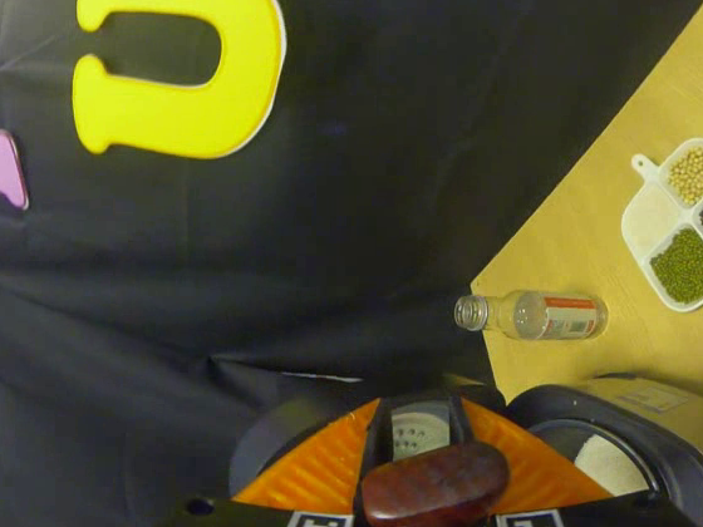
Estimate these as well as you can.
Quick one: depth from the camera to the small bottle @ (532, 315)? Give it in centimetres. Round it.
About 40 cm
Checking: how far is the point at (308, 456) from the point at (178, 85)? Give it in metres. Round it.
About 0.49 m
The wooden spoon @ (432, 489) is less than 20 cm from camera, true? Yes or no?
Yes
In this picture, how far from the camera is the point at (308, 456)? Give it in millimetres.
About 102 mm
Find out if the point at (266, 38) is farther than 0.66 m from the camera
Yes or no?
No
